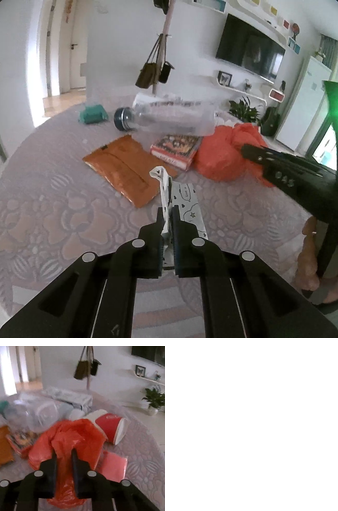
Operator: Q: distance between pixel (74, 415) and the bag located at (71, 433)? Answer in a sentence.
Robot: Pixel (74, 415) and the bag located at (71, 433) are 7.7 cm apart.
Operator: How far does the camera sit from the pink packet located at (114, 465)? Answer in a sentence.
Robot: The camera is separated from the pink packet located at (114, 465) by 14.5 cm.
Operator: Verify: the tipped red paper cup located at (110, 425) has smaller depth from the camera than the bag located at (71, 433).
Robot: no
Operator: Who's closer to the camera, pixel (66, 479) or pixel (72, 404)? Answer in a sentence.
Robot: Comparing pixel (66, 479) with pixel (72, 404), the nearer to the camera is pixel (66, 479).
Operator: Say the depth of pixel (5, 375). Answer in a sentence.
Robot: Pixel (5, 375) is at a depth of 150.4 cm.
